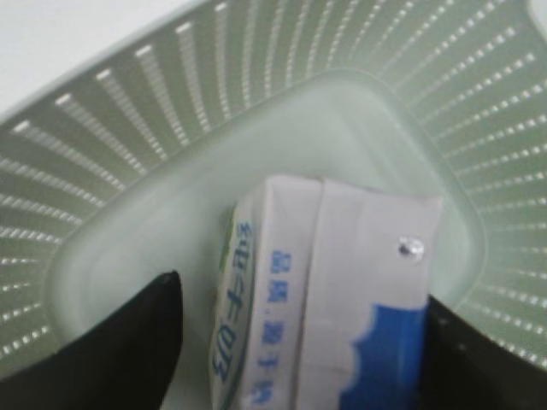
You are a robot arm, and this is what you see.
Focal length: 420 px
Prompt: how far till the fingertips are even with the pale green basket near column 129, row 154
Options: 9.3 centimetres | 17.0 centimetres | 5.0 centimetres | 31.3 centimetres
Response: 5.0 centimetres

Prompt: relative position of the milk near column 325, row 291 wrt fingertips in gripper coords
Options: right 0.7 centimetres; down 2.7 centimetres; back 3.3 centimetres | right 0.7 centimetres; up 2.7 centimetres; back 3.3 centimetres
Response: right 0.7 centimetres; up 2.7 centimetres; back 3.3 centimetres

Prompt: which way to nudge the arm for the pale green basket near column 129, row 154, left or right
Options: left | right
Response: left

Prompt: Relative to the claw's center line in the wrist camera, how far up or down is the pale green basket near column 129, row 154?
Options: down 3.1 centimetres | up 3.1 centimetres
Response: up 3.1 centimetres

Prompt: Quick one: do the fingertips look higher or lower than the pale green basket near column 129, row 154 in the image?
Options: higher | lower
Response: lower

